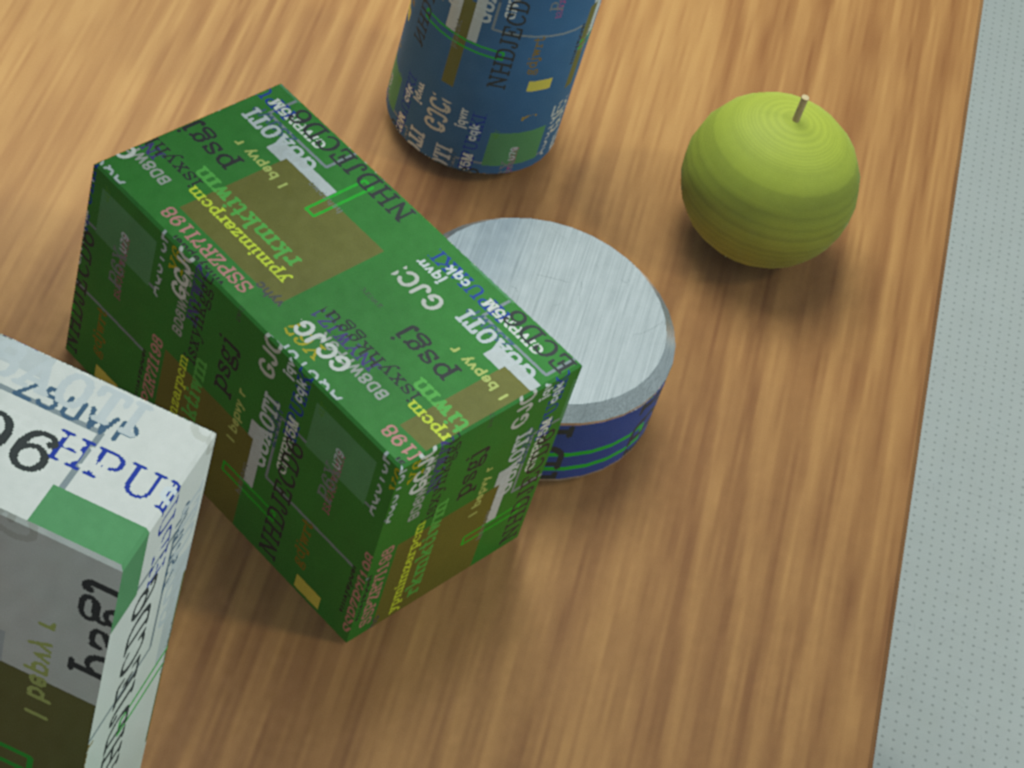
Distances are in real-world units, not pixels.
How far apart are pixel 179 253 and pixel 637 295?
0.159 m

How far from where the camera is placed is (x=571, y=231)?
786mm

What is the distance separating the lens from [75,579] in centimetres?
47.8

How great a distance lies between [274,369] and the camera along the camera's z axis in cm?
67.2

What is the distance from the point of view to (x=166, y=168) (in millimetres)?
700

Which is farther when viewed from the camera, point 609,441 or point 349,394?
point 609,441

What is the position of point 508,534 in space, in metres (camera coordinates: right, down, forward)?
(-0.001, 0.044, 0.736)

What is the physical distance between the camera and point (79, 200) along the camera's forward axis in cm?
79.4

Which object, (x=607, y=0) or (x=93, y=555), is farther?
(x=607, y=0)

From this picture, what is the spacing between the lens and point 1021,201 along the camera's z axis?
2.376 m

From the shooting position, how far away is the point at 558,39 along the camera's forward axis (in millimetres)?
801

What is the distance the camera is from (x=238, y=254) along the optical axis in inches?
26.94

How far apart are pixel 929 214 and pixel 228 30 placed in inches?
10.04

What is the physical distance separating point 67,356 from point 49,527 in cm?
28.4

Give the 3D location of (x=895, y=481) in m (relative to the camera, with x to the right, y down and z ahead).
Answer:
(0.122, 0.031, 0.796)

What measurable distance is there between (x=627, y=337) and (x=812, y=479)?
79 mm

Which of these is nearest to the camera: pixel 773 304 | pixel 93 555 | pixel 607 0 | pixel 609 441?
pixel 93 555

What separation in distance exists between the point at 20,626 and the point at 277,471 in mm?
202

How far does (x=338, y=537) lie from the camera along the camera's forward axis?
683 mm

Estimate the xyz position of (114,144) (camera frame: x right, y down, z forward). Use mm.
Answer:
(-130, -78, 815)

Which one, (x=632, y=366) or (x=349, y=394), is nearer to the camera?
(x=349, y=394)

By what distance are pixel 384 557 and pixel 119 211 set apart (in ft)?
0.400

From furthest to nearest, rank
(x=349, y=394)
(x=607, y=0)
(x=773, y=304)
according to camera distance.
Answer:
(x=607, y=0), (x=773, y=304), (x=349, y=394)
